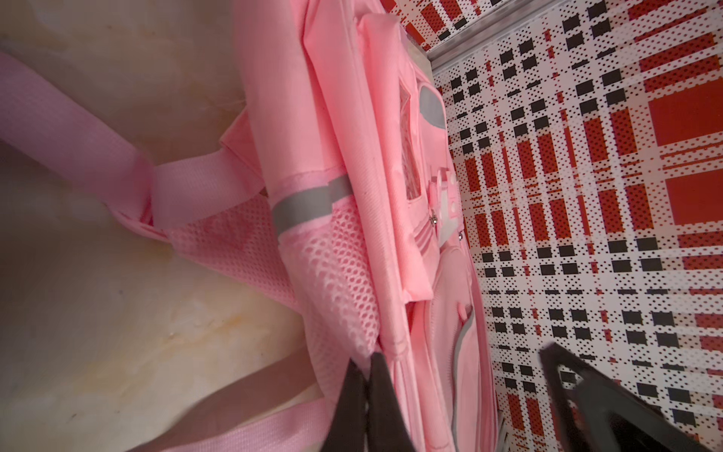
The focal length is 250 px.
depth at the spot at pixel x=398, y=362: 102 mm.
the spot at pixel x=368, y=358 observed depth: 84 mm.
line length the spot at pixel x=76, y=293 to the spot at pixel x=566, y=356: 293 mm.
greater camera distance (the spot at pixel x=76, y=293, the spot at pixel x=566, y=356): The spot at pixel x=566, y=356.
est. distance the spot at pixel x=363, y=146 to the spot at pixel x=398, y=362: 82 mm.
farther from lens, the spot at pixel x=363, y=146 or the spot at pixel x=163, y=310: The spot at pixel x=163, y=310.
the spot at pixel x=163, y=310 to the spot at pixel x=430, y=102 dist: 305 mm.
